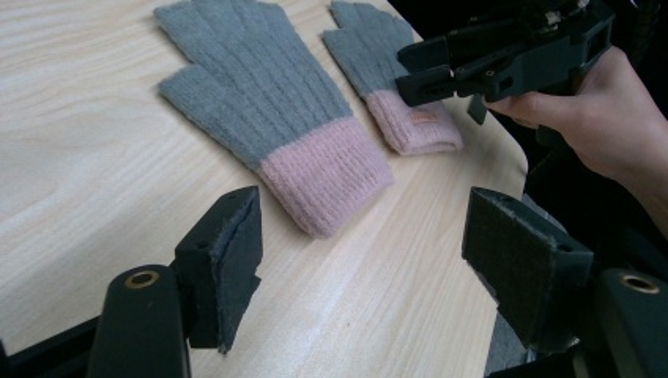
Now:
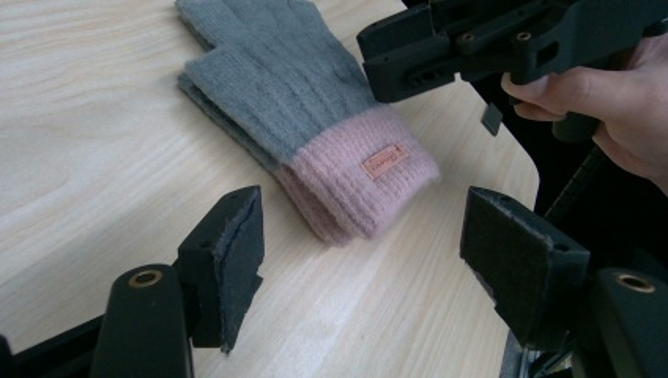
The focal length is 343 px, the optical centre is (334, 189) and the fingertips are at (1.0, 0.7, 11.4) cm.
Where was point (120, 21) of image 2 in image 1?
[101, 33]
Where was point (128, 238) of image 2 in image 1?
[116, 241]
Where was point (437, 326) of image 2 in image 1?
[423, 312]
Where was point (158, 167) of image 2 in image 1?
[143, 172]
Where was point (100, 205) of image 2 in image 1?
[88, 211]
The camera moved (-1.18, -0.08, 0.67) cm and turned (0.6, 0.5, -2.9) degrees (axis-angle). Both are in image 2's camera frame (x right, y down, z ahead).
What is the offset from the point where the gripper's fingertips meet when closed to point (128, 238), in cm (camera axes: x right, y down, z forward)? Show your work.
Same point in image 1: (116, 241)
Lens distortion: small
Corrected for the turn = (116, 241) rotated by (-0.6, -0.5, 2.9) degrees = (109, 234)
Parallax in x = 109 - 128 = -19 px
Pixels from centre = 109 - 334 = -225 px
Depth = (focal length * move right - pixels from centre * move ahead) / parallax = (343 * (-1.18) - (-225) * 0.67) / (-19) = (-404.74 - (-150.75)) / (-19) = -253.99 / (-19) = 13.4 cm
Right of the camera = (x - centre x) * depth / focal length = (128 - 334) * 13.4 / 343 = -8.0 cm
Down from the camera = (y - centre y) * depth / focal length = (238 - 189) * 13.4 / 343 = 1.9 cm
Offset = (right, down, depth) - fingertips = (-8.0, 1.9, 13.4) - (1.0, 0.7, 11.4) = (-9.0, 1.2, 2.0) cm
Between the fingers? no
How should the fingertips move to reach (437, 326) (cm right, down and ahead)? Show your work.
Same point in image 1: (423, 312)
Lens distortion: small
Corrected for the turn = (423, 312) rotated by (-0.6, -0.5, 2.9) degrees = (414, 320)
Parallax in x = 414 - 437 = -23 px
Pixels from centre = 414 - 334 = 80 px
Depth = (focal length * move right - pixels from centre * move ahead) / parallax = (343 * (-1.18) - 80 * 0.67) / (-23) = (-404.74 - 53.6) / (-23) = -458.34 / (-23) = 19.9 cm
Right of the camera = (x - centre x) * depth / focal length = (437 - 334) * 19.9 / 343 = 6.0 cm
Down from the camera = (y - centre y) * depth / focal length = (326 - 189) * 19.9 / 343 = 7.9 cm
Offset = (right, down, depth) - fingertips = (6.0, 7.9, 19.9) - (1.0, 0.7, 11.4) = (5.0, 7.2, 8.5) cm
Between the fingers? no
